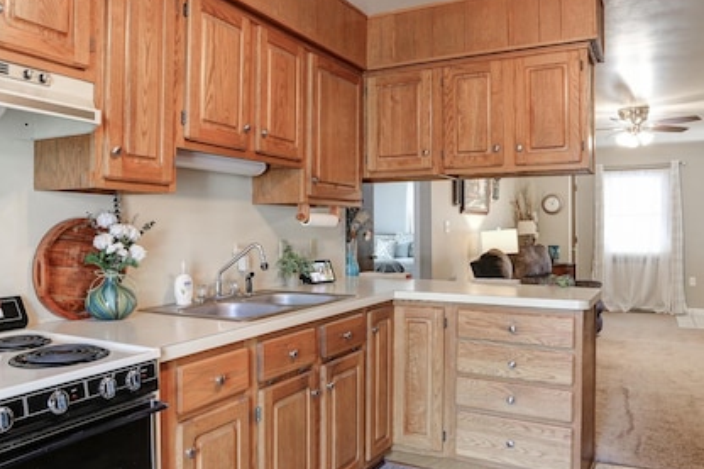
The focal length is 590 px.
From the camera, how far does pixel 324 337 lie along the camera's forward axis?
246 cm

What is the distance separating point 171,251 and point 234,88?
748 millimetres

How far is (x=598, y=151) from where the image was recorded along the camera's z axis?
8580 millimetres

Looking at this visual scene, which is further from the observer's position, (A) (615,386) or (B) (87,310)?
(A) (615,386)

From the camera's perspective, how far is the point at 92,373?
1.49m

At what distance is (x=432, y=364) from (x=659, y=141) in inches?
263

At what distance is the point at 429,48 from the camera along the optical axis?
129 inches

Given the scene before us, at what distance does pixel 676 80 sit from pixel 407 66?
2.76m

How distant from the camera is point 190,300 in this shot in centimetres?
251

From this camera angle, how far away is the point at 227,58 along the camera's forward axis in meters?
2.37

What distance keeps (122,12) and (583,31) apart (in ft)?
6.99

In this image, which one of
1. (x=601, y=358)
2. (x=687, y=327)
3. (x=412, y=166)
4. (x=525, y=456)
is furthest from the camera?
(x=687, y=327)

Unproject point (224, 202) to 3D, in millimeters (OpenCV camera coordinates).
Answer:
(-623, -157, 2852)

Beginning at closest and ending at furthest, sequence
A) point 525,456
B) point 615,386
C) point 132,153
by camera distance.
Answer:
point 132,153 → point 525,456 → point 615,386

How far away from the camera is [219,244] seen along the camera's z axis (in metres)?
2.81

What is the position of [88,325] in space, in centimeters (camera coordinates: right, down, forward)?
(-90, 31, 201)

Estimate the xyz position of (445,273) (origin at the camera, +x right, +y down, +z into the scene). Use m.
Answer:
(0.92, 0.38, 5.72)

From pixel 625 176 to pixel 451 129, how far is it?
20.6ft

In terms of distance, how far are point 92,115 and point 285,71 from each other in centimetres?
116

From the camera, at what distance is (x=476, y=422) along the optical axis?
292cm

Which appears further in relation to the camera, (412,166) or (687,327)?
(687,327)

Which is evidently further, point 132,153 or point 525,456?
point 525,456

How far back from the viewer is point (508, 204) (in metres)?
8.32
